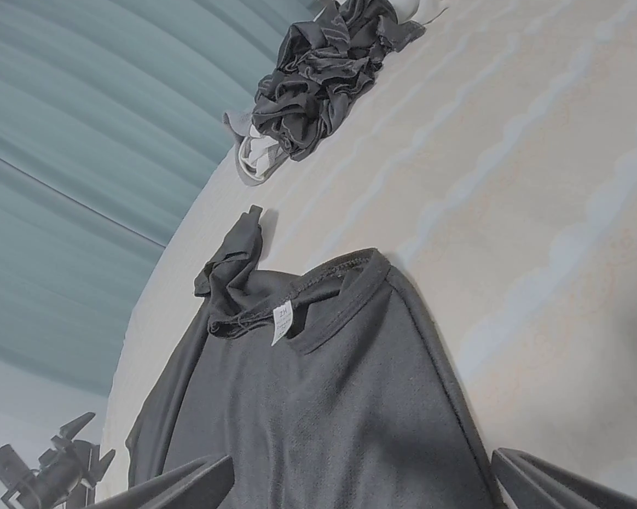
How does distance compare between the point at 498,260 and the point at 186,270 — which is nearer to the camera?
the point at 498,260

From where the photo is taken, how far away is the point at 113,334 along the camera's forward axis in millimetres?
1828

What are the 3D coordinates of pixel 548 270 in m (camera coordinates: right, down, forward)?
(0.097, 0.002, 0.098)

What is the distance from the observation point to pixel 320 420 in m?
0.135

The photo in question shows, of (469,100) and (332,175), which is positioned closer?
(469,100)

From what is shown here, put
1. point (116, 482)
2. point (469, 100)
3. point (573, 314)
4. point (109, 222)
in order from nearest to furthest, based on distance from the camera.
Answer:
1. point (573, 314)
2. point (469, 100)
3. point (116, 482)
4. point (109, 222)

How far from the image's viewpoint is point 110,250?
157.1 cm

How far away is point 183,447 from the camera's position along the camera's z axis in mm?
253

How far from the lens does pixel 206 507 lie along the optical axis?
6.0 centimetres

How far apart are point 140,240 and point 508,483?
1.934 metres

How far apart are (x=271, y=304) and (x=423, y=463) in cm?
16.3

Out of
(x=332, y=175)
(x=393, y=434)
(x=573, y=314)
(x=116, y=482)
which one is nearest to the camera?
(x=573, y=314)

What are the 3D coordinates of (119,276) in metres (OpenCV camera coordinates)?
(-1.294, 0.087, 1.661)

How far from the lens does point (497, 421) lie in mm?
81

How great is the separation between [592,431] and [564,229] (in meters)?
0.086

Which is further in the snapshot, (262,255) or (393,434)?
(262,255)

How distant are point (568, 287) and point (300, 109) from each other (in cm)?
36.1

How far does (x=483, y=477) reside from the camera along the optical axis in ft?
0.227

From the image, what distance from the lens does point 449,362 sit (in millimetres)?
107

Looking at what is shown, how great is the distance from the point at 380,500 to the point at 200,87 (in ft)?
5.601

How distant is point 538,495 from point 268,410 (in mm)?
172

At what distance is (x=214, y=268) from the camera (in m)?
0.320

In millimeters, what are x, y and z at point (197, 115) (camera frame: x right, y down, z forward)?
(-630, -737, 1412)
